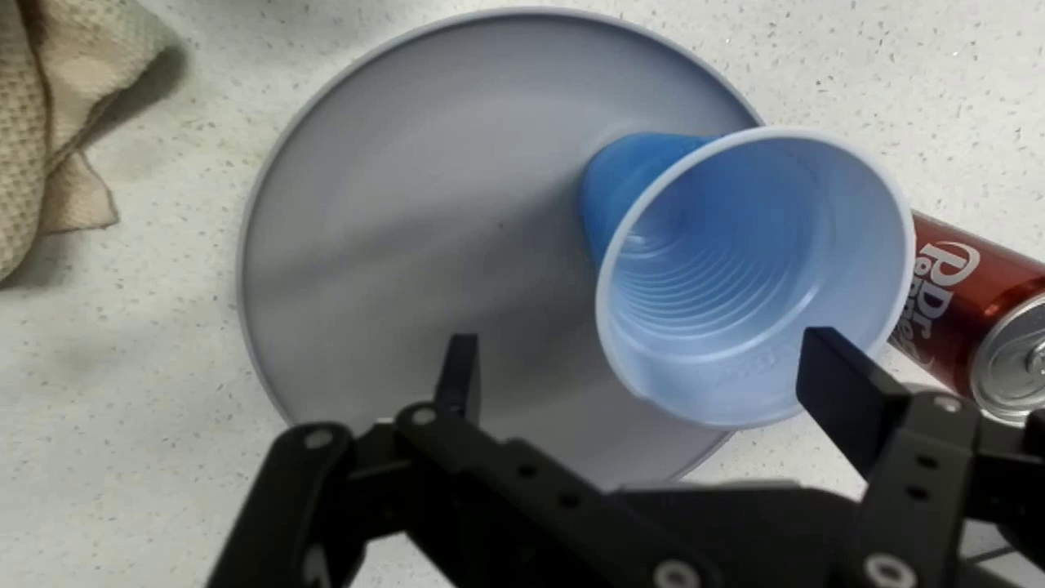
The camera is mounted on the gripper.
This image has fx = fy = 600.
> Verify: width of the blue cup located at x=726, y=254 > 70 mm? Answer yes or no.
yes
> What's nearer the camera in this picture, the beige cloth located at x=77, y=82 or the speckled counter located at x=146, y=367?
The beige cloth is in front.
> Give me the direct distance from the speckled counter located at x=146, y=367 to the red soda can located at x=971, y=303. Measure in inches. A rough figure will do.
Somewhere around 14 in.
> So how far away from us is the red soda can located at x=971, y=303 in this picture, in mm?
The camera is 216 mm from the red soda can located at x=971, y=303.
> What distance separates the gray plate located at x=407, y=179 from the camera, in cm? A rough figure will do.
Approximately 26 cm.
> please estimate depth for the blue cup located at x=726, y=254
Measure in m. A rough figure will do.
Looks like 0.24 m.
